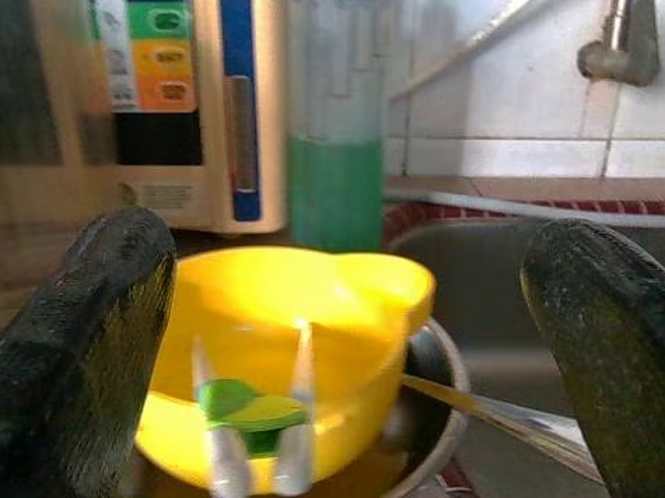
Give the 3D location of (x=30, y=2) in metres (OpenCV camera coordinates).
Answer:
(-0.148, -0.121, 0.262)

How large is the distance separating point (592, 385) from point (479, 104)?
1.518ft

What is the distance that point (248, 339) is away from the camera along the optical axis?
0.25 meters

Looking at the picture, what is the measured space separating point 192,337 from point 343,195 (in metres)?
0.14

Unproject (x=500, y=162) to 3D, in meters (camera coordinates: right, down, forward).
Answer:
(0.159, -0.082, 0.534)

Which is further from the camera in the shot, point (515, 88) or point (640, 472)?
point (515, 88)

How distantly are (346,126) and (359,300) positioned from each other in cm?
12.2

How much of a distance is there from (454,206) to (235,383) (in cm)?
35.2

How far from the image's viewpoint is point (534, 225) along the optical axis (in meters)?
0.47

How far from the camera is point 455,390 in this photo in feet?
0.69

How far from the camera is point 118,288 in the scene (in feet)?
0.24

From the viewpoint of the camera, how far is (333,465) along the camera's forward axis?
181 millimetres

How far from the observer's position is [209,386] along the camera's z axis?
144 mm

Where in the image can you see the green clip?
[248,406]

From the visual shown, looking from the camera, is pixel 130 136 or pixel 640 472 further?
pixel 130 136

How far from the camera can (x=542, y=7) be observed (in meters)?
0.48

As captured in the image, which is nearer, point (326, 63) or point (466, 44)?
point (326, 63)

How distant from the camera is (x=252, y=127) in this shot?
1.074 feet
